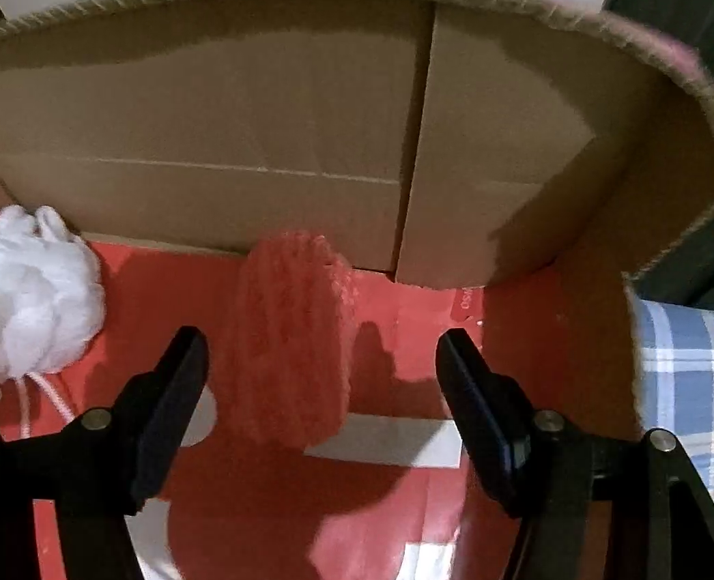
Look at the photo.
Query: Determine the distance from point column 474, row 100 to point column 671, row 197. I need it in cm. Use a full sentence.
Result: The estimated distance from point column 671, row 197 to point column 474, row 100 is 5.9 centimetres.
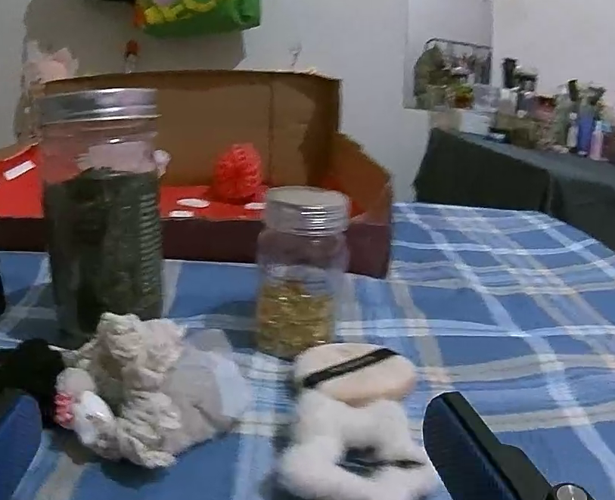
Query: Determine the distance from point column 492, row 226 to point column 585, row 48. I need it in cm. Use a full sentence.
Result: The estimated distance from point column 585, row 48 to point column 492, row 226 is 136.3 centimetres.
